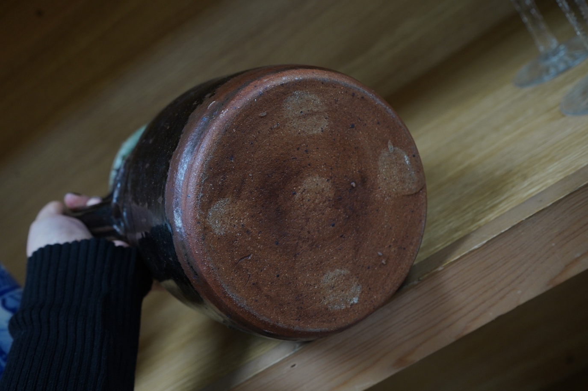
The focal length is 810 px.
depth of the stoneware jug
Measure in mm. The camera is separated from the stoneware jug by 576 millimeters.
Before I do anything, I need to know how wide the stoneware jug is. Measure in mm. Measured across, the stoneware jug comes to 196 millimeters.
